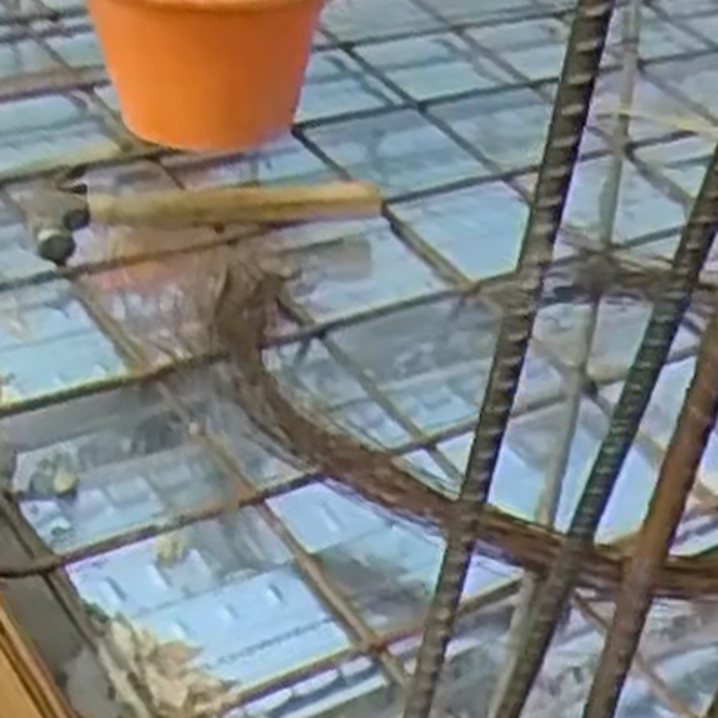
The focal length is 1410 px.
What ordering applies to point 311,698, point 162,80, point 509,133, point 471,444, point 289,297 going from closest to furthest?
point 311,698, point 471,444, point 289,297, point 162,80, point 509,133

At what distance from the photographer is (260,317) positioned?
114.6cm

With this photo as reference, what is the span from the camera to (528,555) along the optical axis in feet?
3.000

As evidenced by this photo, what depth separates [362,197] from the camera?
129.9cm

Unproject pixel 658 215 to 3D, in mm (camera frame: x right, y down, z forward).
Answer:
(295, -141, 1391)

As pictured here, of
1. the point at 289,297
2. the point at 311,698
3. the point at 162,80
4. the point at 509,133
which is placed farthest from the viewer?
the point at 509,133

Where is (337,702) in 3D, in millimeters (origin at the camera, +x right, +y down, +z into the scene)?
(-14, 211, 858)

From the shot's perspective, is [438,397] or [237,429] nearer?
[237,429]

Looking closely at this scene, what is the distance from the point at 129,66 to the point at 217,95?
86mm

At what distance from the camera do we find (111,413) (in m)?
1.084

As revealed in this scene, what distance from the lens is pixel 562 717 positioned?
0.933 meters

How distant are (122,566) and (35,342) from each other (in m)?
0.232

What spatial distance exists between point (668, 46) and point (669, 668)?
1091 millimetres

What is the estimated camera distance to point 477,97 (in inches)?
65.38

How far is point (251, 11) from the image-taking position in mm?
1286

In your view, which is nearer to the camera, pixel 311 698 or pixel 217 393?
pixel 311 698

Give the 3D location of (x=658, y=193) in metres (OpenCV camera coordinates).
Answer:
(0.307, -0.169, 1.448)

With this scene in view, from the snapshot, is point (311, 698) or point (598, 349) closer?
point (311, 698)

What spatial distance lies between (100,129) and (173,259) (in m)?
0.264

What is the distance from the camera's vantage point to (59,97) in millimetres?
1463

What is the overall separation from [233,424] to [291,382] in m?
0.063

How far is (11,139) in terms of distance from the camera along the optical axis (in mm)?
1422

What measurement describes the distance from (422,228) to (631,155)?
27.3cm
